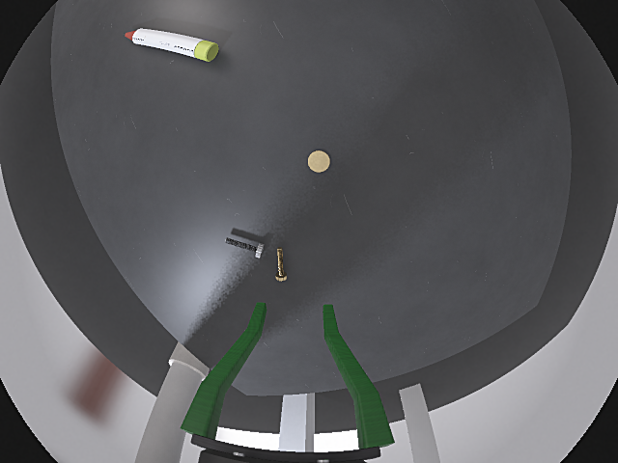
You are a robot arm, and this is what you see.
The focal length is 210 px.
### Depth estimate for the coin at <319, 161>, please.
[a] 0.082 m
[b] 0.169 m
b

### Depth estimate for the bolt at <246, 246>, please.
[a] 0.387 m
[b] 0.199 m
b

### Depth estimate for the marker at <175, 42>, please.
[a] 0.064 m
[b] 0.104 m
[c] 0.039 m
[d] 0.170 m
b

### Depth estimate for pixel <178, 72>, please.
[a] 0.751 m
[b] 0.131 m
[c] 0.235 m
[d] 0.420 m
b

